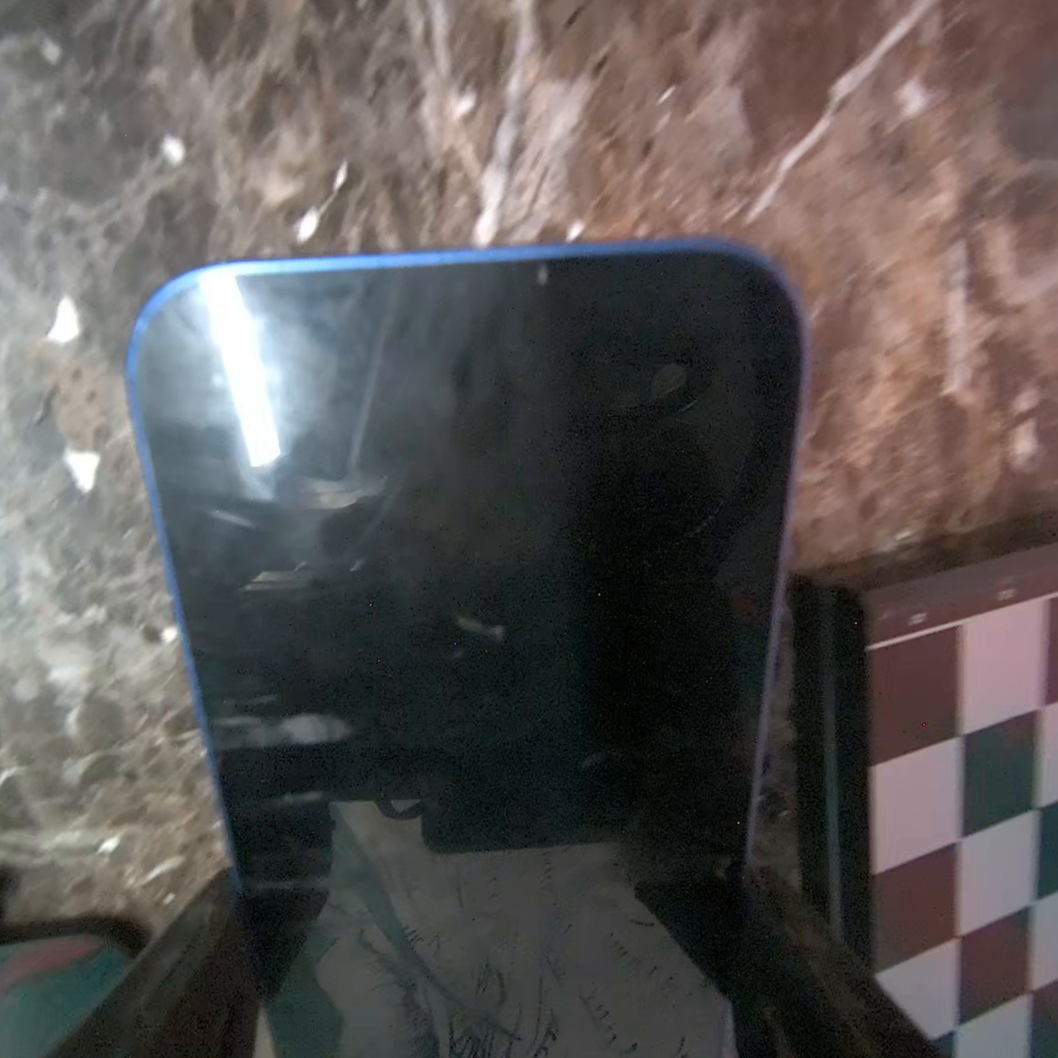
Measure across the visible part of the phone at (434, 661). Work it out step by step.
Physical span ≈ 7.0 cm
Edges: (189, 664), (774, 658)
Apparent span = √((774 − 189)² + (664 − 658)²) = 585 px
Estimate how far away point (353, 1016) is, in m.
0.088
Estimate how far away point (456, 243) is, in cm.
14.8
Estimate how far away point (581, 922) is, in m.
0.085
